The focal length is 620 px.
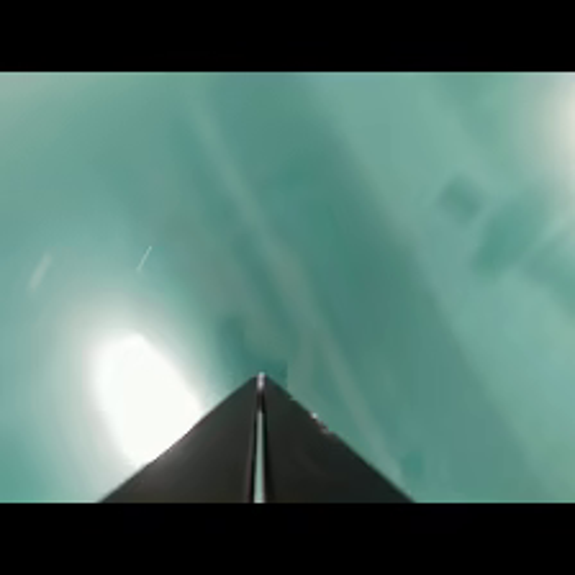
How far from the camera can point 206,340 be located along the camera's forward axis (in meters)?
0.427
